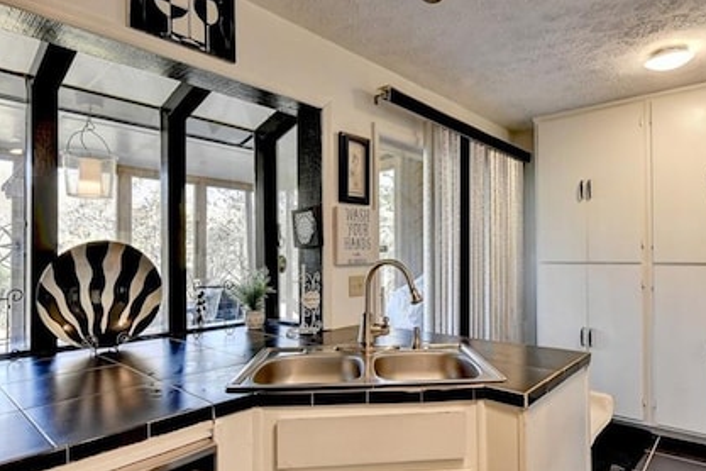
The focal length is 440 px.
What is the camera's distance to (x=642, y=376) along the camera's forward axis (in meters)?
2.64

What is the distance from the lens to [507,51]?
7.25ft

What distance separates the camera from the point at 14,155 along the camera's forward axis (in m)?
1.86

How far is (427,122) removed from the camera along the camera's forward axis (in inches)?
106

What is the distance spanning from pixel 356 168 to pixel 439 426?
141 centimetres

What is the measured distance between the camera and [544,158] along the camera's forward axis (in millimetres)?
3166

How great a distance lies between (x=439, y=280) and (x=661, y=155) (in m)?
1.66

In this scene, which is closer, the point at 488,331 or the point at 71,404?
the point at 71,404

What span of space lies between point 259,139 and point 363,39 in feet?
2.66

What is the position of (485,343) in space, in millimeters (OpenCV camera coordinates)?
(558, 448, 1746)

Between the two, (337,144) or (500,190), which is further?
(500,190)

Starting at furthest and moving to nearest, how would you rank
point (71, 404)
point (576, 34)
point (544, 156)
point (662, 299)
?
1. point (544, 156)
2. point (662, 299)
3. point (576, 34)
4. point (71, 404)

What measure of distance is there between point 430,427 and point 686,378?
2301 mm

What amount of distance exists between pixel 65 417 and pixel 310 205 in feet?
4.37

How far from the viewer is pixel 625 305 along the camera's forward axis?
2.73m

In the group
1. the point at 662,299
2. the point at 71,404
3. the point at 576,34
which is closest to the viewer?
the point at 71,404

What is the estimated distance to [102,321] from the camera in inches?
69.7

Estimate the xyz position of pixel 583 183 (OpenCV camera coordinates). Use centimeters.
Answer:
(165, -37, 296)

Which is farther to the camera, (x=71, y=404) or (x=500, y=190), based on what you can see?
(x=500, y=190)

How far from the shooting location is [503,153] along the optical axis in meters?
3.21

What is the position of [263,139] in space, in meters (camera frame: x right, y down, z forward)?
(-0.48, -0.54, 2.58)

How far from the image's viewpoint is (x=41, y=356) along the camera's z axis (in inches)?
67.9

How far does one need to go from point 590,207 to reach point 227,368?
261 cm
